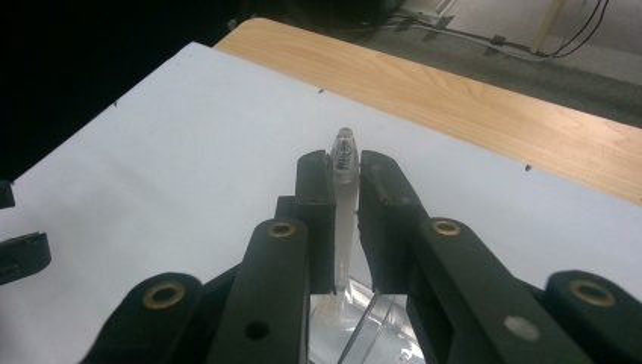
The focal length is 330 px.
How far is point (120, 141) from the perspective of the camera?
1.098 feet

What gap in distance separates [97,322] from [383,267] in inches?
9.70

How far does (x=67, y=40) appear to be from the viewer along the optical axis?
0.83 metres

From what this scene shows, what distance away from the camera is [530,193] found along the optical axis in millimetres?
249

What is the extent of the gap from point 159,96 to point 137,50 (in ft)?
2.67

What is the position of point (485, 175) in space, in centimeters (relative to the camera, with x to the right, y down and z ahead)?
(13.1, -0.5, 26.2)

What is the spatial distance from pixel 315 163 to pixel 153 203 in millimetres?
238

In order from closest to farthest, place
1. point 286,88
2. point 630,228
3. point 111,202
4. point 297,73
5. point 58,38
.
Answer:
point 630,228, point 111,202, point 286,88, point 297,73, point 58,38

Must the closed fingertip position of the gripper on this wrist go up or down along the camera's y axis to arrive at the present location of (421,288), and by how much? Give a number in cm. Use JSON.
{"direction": "down", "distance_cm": 1.8}

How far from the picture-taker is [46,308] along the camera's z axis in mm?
246

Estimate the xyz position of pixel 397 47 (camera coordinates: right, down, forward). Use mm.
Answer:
(338, -588, 1443)

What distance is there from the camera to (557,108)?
1.033 ft

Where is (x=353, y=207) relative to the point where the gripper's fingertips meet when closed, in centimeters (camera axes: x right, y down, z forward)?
(0.1, 0.1, -1.5)

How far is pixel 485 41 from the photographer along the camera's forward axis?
140.9 cm

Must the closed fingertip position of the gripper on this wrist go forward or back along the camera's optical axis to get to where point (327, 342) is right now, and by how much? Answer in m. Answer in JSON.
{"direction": "forward", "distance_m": 0.096}

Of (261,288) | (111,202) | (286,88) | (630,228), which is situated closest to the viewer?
(261,288)

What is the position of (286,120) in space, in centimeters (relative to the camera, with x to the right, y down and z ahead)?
(-3.3, -6.0, 32.2)

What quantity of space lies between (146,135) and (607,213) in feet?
1.32

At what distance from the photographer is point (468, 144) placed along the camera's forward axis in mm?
279

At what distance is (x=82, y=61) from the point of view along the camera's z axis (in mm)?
877

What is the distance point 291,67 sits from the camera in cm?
39.7

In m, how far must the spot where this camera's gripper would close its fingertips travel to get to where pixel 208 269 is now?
0.17

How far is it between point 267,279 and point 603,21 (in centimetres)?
193.6

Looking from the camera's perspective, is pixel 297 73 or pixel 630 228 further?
pixel 297 73

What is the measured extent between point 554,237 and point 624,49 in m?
1.58

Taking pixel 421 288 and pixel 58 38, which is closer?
pixel 421 288

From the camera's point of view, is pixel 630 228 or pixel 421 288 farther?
pixel 630 228
